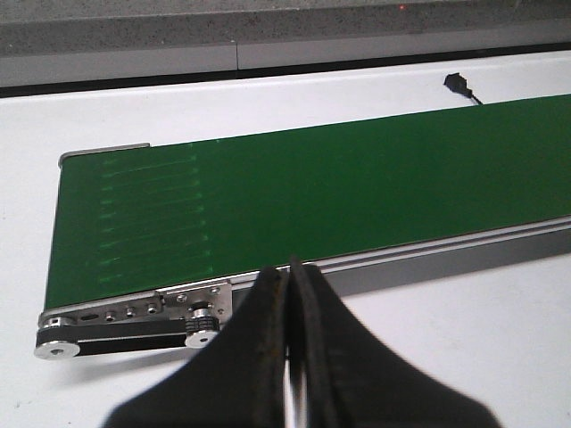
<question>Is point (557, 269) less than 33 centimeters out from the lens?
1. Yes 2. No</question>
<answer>2</answer>
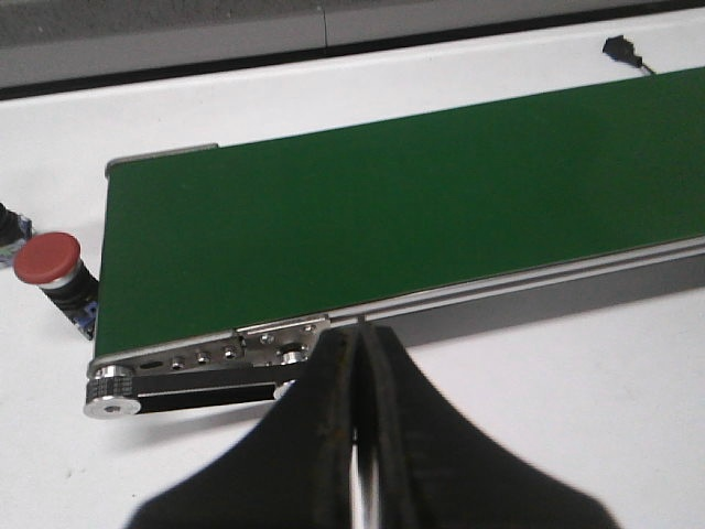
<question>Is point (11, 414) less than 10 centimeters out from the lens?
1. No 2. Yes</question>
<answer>1</answer>
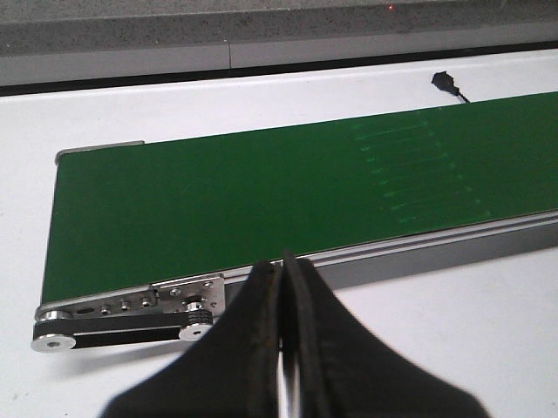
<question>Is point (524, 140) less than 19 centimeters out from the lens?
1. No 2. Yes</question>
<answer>1</answer>
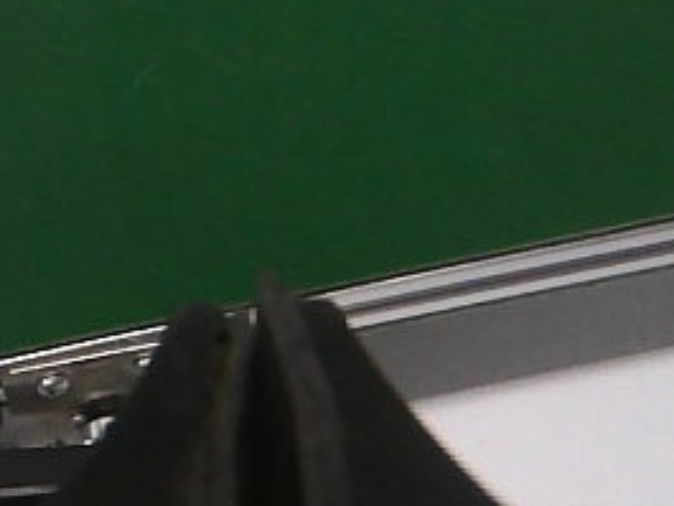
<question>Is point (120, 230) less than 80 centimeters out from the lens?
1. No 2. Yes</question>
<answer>2</answer>
